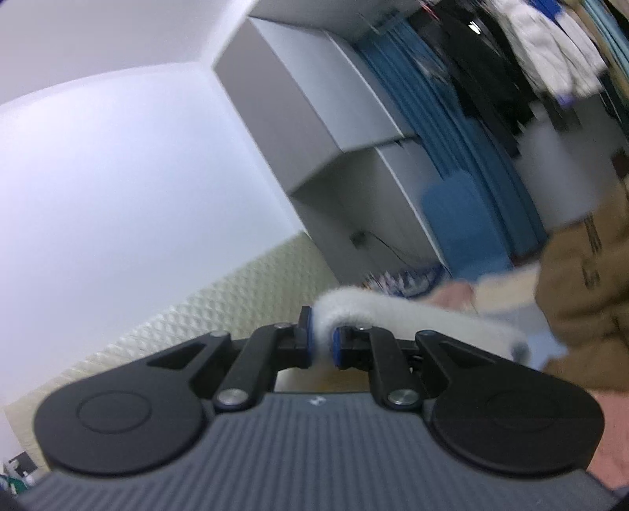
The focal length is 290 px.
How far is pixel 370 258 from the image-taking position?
200.4 cm

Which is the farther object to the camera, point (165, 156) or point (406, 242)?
point (406, 242)

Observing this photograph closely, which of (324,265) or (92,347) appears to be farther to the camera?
(324,265)

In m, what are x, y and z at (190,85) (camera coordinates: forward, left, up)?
(1.637, 0.878, 1.088)

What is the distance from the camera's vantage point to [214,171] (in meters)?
1.573

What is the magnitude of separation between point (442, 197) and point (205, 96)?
166.1cm

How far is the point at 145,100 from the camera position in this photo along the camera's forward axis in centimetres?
138.6

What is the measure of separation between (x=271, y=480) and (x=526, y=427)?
5.0 cm

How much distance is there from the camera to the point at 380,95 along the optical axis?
2072 mm

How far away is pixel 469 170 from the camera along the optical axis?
6.821 ft

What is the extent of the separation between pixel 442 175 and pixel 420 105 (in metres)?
0.620

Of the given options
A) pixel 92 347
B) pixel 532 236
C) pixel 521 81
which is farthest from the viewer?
pixel 532 236

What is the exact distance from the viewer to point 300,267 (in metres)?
1.564

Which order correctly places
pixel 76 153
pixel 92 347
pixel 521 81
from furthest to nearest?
pixel 521 81, pixel 76 153, pixel 92 347

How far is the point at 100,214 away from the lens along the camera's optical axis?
108.1cm

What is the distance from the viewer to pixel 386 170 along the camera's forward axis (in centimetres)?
172.3

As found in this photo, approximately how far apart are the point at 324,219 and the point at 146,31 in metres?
1.682

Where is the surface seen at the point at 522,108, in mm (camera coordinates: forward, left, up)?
(1105, -1046, 697)

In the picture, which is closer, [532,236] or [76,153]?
[76,153]

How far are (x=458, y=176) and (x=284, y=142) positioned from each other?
1.022 metres

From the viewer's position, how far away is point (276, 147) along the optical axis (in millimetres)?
1659

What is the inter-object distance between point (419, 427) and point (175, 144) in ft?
5.714

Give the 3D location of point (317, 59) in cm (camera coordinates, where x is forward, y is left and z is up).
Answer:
(168.0, 1.1, 124.3)
